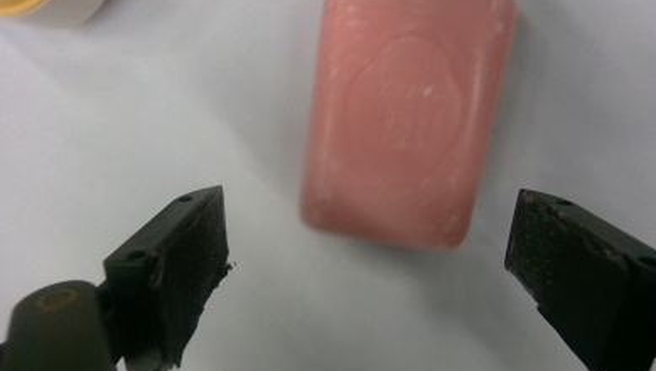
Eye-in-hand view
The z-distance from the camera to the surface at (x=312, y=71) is 0.13 m.
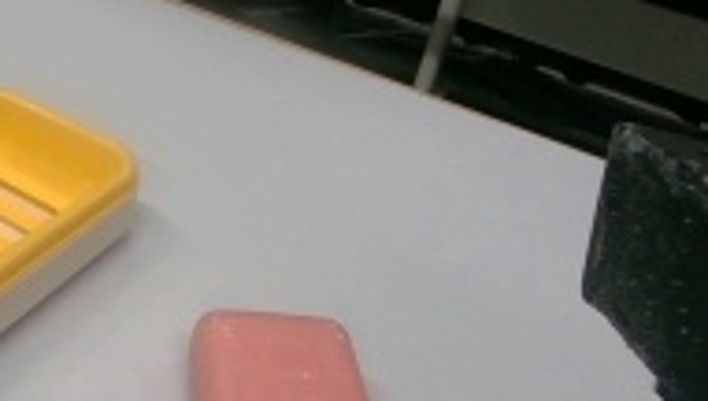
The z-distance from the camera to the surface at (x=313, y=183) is 0.40 m.
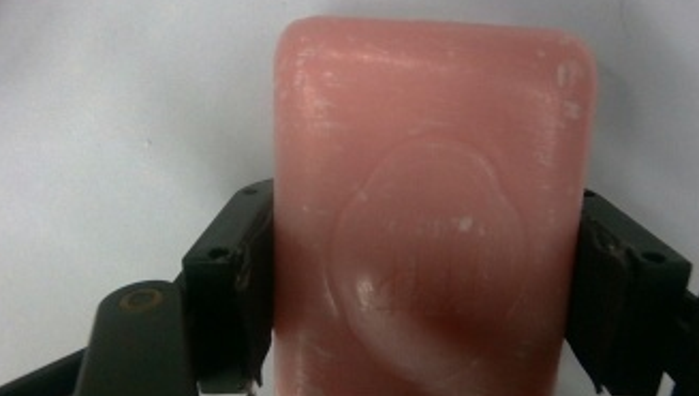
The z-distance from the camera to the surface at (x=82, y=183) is 0.11 m.
